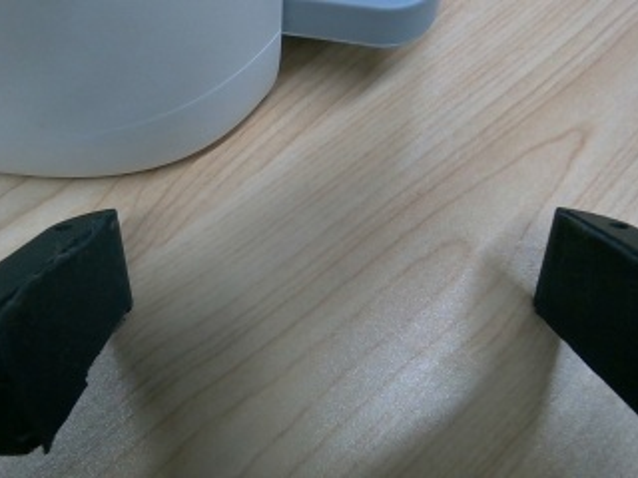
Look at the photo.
Operator: What depth does the camera see point (615, 56) at?
1) 11.2 in 2) 2.4 in 3) 1.1 in 4) 5.1 in
Robot: 4)
Operator: Let me know the depth of point (302, 273).
1) 3.9 in 2) 7.9 in 3) 5.5 in
Robot: 1)
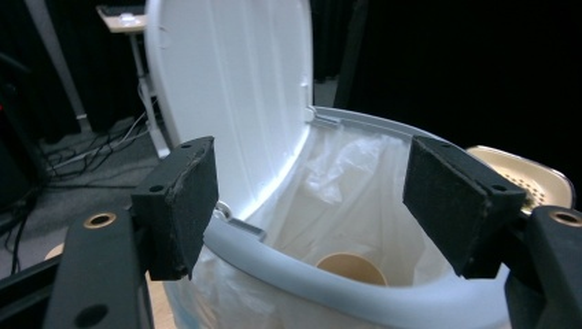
Operator: What depth does the camera see point (555, 280) at?
1) 3.6 in 2) 2.2 in
Robot: 2)
Operator: Let me know the depth of point (336, 15).
1) 95.7 in 2) 44.4 in
Robot: 1)
